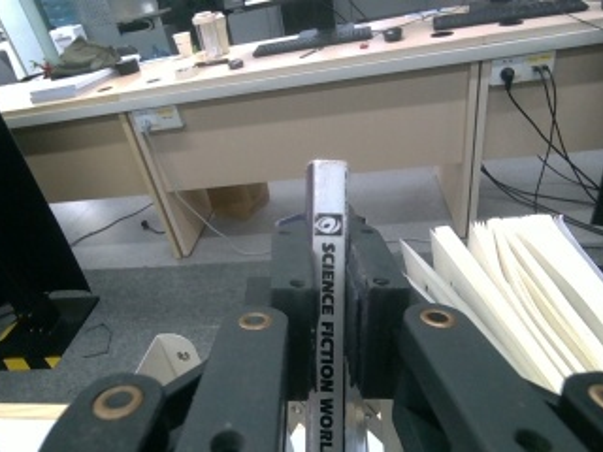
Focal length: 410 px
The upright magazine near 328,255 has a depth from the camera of 9 cm.
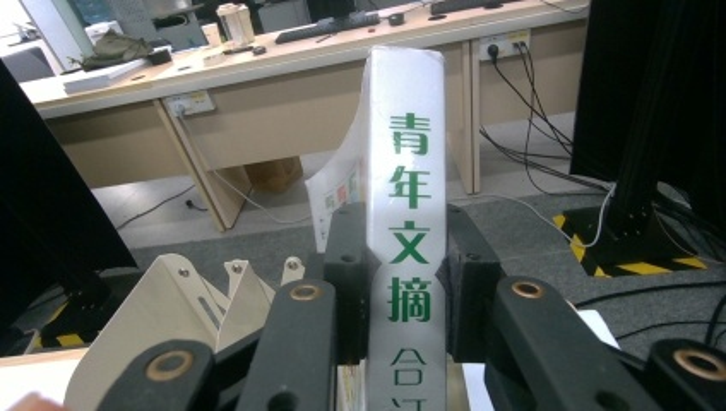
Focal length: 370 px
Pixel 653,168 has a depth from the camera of 114 cm.
